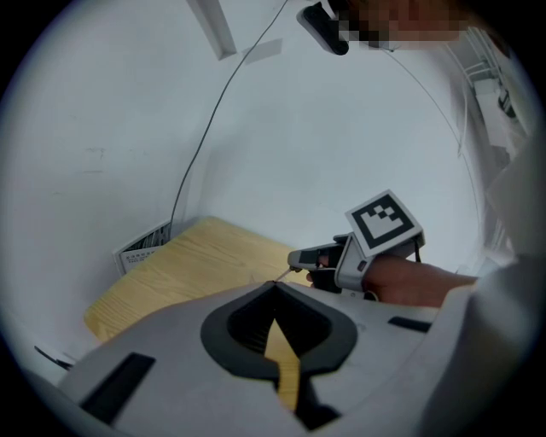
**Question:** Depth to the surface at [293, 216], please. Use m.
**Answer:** 0.63 meters

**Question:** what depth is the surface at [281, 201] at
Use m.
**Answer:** 0.61 meters

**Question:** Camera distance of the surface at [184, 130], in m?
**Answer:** 0.36 meters

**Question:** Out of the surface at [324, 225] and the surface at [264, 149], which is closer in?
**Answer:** The surface at [264, 149]

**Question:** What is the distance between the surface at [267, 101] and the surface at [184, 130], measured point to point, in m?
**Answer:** 0.37 meters

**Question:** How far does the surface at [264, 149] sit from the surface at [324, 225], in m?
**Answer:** 0.48 meters

